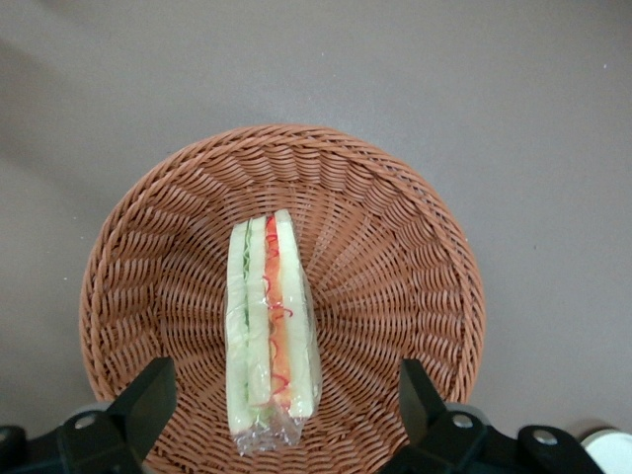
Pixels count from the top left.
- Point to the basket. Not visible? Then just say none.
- (x=395, y=247)
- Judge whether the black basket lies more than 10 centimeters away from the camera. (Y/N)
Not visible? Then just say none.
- none
